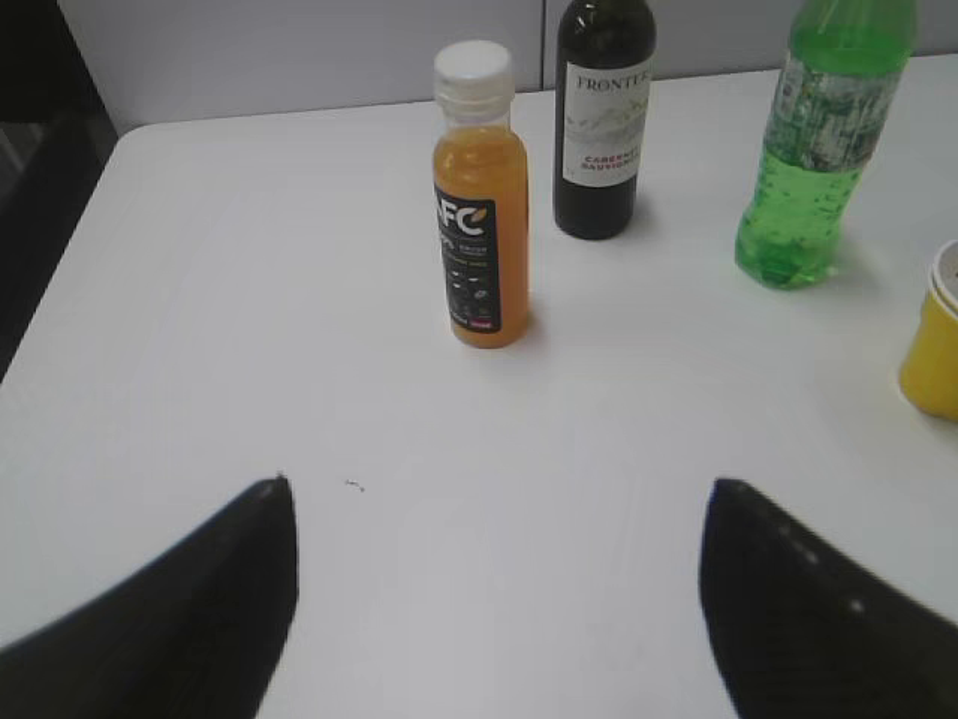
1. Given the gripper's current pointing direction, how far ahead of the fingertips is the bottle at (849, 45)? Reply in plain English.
Along the gripper's pointing direction, the bottle at (849, 45) lies ahead of the fingertips by 29.1 cm.
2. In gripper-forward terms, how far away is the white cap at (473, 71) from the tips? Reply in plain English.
The axial distance from the jaws to the white cap at (473, 71) is 26.2 cm.
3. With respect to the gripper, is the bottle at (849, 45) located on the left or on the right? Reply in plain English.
To reach the bottle at (849, 45), the hand has to go right.
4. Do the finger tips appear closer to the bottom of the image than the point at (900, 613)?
No.
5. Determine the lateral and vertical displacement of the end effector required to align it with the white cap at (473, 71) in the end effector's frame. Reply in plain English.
To center the white cap at (473, 71) on the tool axis, the gripper moves 0.8 cm to the left and 6.9 cm up.
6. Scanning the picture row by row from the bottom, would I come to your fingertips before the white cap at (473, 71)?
Yes.
